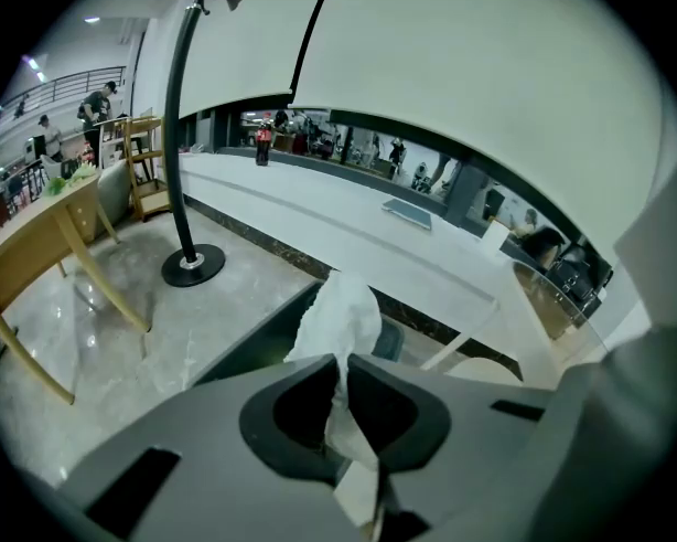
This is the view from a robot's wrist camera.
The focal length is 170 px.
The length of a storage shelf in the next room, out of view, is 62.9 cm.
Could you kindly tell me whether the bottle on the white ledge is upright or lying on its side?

The bottle is standing upright.

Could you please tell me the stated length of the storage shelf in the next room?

The storage shelf's stated length is 62.9 cm.

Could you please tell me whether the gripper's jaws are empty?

No, the jaws are holding something white and crumpled.

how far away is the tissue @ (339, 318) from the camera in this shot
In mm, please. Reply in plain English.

Somewhere near 116 mm.

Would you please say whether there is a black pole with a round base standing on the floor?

Yes, there is.

